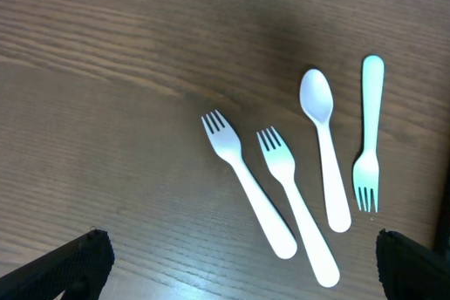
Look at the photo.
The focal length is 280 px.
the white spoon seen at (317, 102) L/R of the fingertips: right
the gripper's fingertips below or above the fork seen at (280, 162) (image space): below
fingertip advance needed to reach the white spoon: 8.2 in
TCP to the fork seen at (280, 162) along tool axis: 6.7 in
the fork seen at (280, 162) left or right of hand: right
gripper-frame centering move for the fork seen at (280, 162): right 1.6 in, down 2.5 in
